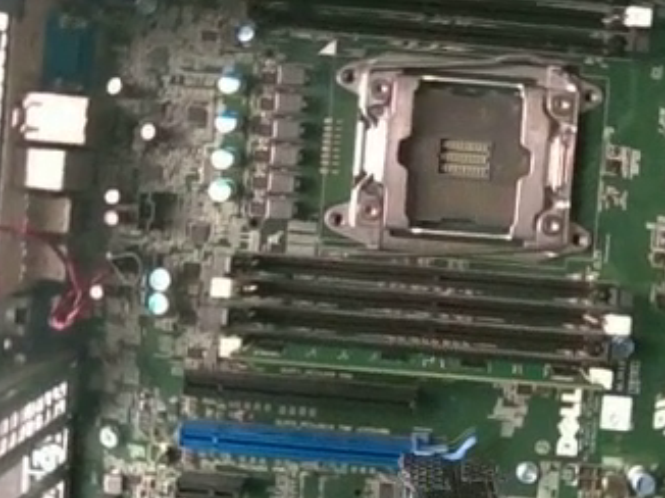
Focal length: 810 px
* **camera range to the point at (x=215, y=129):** 32 cm
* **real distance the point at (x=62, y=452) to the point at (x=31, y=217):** 9 cm
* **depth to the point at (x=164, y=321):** 33 cm
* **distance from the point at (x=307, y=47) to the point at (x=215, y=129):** 5 cm
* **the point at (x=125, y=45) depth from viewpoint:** 32 cm
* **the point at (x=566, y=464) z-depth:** 32 cm
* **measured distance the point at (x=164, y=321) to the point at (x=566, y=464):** 17 cm
